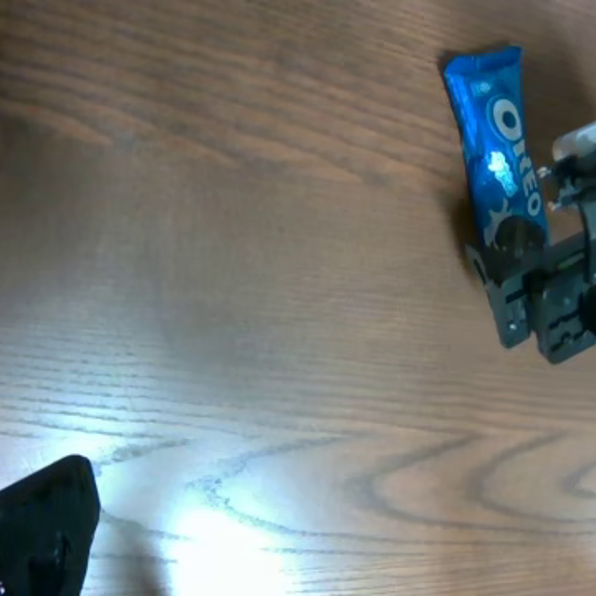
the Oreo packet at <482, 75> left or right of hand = Right
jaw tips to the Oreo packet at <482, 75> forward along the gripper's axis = 33.5 cm
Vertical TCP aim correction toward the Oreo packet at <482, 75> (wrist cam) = Up
